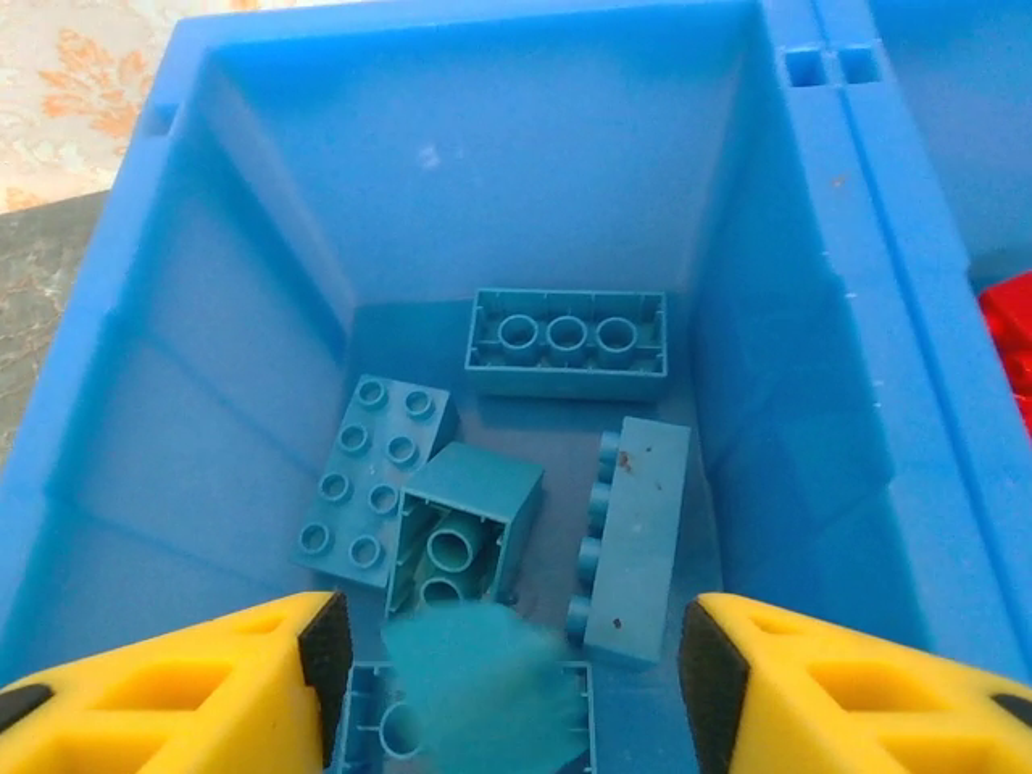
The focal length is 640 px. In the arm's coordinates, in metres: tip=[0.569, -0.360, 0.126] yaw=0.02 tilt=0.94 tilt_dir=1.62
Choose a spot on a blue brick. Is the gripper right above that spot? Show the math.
Blue brick: at (624, 560)
Going straight down, the gripper lands at: (516, 623)
Offset right in the image ≈ 0.023 m
Offset up in the image ≈ 0.025 m
Image right, in the arm's axes = (cos(yaw), sin(yaw)) = (cos(0.02), sin(0.02)) = (1.000, 0.020)
Image up, in the arm's axes = (-sin(yaw), cos(yaw)) = (-0.020, 1.000)
Move = offset right × image right + offset up × image up = 0.023 × (1.000, 0.020) + 0.025 × (-0.020, 1.000) = (0.022, 0.025) m
Target = tip + move = (0.569, -0.360) + (0.022, 0.025) = (0.591, -0.335) m
Distance to move = √(0.022² + 0.025²) = 0.033 m
Lined up (within 0.02 m)? 0.033 ≥ 0.02, so no
